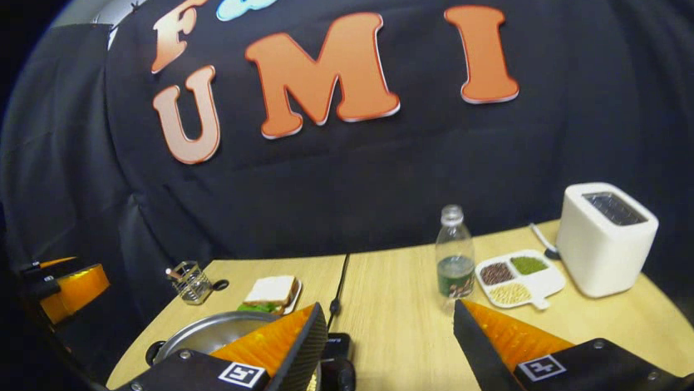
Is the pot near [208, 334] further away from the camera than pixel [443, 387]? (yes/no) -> Yes
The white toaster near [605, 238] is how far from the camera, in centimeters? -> It's 26.0 cm away.
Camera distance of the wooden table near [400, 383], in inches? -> Close to 11.7 in.
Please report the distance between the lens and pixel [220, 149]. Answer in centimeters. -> I'd estimate 68.5 cm.
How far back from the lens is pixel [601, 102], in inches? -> The depth is 18.5 in.
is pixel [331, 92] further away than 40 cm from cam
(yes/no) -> Yes
